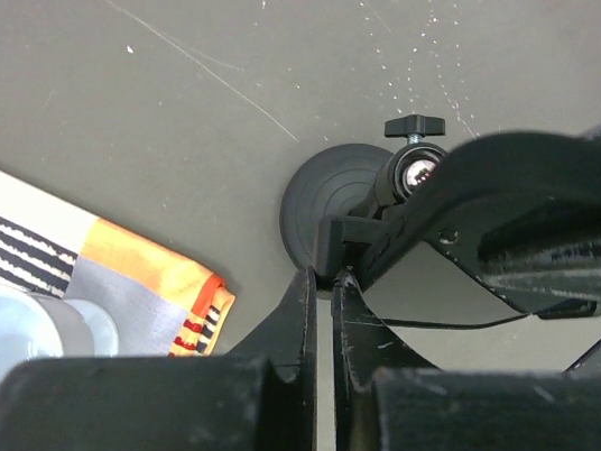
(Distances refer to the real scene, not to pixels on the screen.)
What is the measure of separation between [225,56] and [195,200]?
0.119 metres

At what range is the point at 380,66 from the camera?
1.158ft

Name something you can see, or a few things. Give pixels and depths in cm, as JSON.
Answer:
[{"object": "stand", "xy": [335, 185], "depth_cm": 32.3}]

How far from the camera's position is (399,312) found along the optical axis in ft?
0.480

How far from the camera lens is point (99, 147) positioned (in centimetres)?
34.0

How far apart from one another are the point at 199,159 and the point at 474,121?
22.1cm

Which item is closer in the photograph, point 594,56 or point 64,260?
point 64,260

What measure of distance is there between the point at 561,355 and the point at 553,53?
248 mm

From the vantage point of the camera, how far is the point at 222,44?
354 millimetres

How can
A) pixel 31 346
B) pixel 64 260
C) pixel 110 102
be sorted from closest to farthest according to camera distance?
pixel 31 346 → pixel 64 260 → pixel 110 102

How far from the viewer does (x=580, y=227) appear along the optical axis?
76 millimetres

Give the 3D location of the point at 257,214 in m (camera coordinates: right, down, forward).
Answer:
(-0.032, -0.008, 0.334)

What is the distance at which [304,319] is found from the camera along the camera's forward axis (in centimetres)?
9.9

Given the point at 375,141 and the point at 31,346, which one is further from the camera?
the point at 375,141

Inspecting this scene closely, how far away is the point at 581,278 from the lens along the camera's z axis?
0.082 m

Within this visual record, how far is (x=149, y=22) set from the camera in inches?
14.02

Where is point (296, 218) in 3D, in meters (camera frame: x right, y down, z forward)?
(-0.003, -0.005, 0.321)

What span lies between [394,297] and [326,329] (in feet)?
0.101
